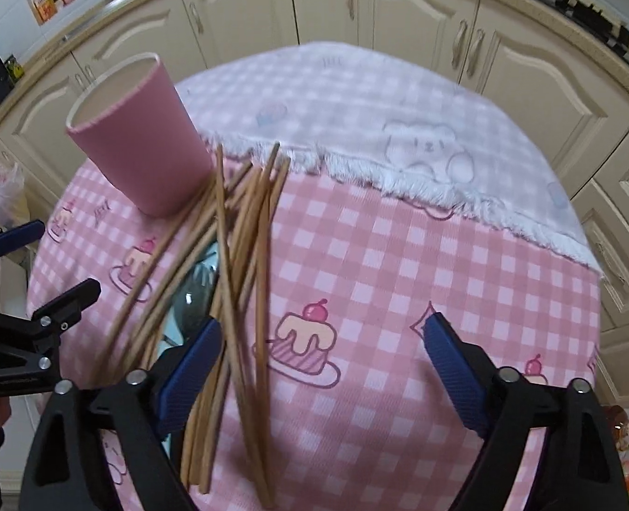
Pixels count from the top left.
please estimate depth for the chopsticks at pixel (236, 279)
I'd say 18.2 centimetres.
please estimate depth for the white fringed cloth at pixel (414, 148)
I'd say 21.1 centimetres.
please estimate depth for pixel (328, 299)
I'd say 17.7 centimetres.
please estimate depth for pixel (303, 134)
I'd say 22.9 centimetres.
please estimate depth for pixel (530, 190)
I'd say 18.6 centimetres.
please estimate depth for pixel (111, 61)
I'd say 63.4 centimetres.
